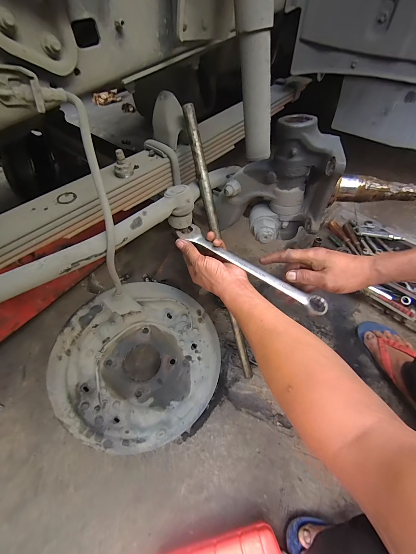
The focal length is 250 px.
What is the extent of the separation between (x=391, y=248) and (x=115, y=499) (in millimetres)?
1014

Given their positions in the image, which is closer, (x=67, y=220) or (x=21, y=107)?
(x=21, y=107)

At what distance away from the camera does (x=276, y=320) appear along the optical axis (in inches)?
12.74

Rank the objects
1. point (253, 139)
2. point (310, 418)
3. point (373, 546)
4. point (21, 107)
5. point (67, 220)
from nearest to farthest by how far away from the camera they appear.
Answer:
point (373, 546)
point (310, 418)
point (21, 107)
point (67, 220)
point (253, 139)

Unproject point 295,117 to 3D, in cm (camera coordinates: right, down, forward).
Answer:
(12.4, -22.8, 35.6)

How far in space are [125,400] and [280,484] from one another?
14.10 inches

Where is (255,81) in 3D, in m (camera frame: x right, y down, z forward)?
(0.075, -0.307, 0.394)

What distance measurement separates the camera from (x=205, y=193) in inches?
19.56

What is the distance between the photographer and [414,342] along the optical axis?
67.1 cm

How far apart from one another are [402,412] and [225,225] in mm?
595

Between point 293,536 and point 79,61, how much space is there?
0.818 m

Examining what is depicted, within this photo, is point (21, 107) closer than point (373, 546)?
No

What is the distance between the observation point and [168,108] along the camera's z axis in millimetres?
469

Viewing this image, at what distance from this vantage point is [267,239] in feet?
1.426

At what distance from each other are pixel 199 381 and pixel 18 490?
0.431m

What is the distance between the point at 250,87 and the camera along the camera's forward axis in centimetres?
40.1

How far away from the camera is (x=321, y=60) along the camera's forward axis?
61.0cm

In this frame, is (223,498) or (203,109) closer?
(223,498)

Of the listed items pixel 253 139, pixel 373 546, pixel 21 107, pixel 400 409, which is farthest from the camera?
pixel 400 409

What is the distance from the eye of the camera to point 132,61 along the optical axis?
365 millimetres

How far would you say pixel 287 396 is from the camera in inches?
9.91

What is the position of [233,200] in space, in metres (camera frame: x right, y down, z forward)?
(0.049, -0.146, 0.479)

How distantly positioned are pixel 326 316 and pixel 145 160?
62.4cm
